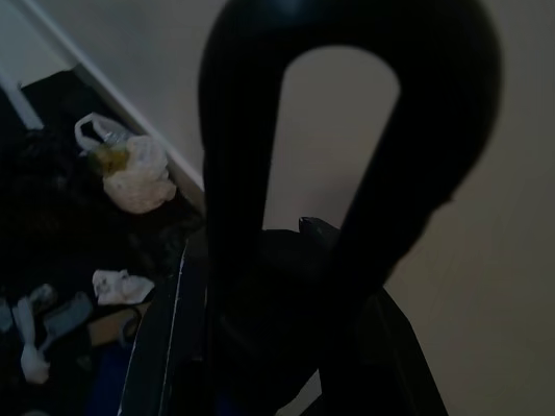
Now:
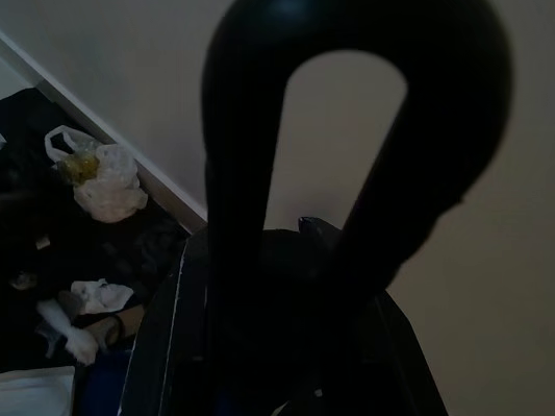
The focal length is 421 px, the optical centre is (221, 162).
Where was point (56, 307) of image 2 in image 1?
[78, 296]
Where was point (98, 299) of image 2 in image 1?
[118, 291]
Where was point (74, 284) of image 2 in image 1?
[96, 273]
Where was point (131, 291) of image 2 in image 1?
[152, 284]
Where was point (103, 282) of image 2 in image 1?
[125, 273]
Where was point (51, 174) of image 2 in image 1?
[81, 162]
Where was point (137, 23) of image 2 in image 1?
[180, 15]
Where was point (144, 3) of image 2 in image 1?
out of view
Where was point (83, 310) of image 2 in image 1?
[103, 300]
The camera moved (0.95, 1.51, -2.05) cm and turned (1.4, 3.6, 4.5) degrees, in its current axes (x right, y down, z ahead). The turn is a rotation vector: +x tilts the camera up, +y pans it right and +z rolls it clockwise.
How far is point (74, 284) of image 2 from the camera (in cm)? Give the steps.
Match in image 1: (96, 273)
Lens distortion: small
With the camera's turn undone = (96, 273) rotated by (-1.4, -3.6, -4.5) degrees = (75, 297)
Shift in y = 297 - 284 = 13 px
Pixels from centre = 297 - 162 = 135 px
Depth = (focal length · move down - pixels from centre · move ahead) / shift = (421 · 1.51 - 135 · (-2.05)) / 13 = (635.71 - (-276.75)) / 13 = 912.46 / 13 = 70.2 cm
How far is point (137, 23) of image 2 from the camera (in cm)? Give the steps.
Match in image 1: (180, 15)
Lens distortion: small
With the camera's turn undone = (180, 15) rotated by (-1.4, -3.6, -4.5) degrees = (143, 30)
Shift in y = 30 - 23 = 7 px, too small to triangulate
Depth by eye ≈ 54.5 cm
